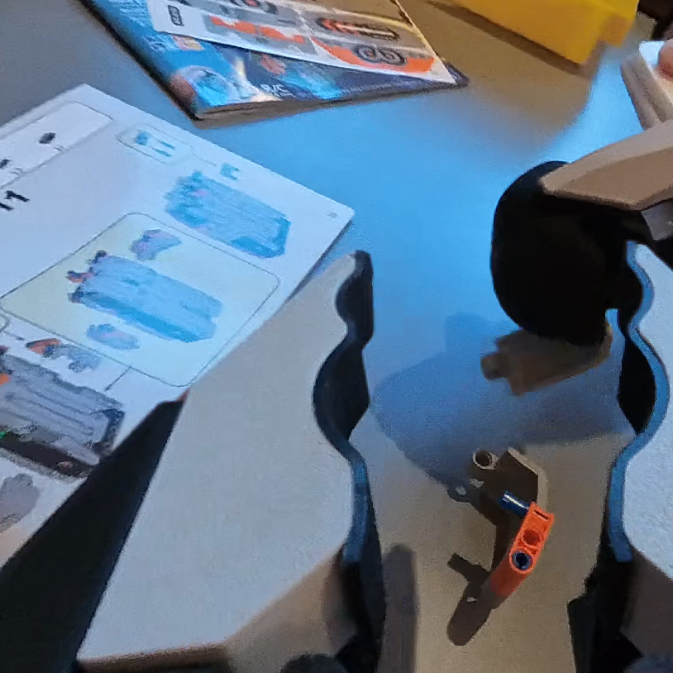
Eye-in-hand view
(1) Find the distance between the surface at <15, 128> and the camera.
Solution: 28.5 centimeters
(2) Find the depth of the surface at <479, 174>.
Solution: 34.6 centimeters
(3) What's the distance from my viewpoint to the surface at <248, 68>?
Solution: 35.3 centimeters
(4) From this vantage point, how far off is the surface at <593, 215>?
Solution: 17.4 centimeters
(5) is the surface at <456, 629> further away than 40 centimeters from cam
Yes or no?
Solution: No
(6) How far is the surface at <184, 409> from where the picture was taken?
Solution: 9.9 centimeters
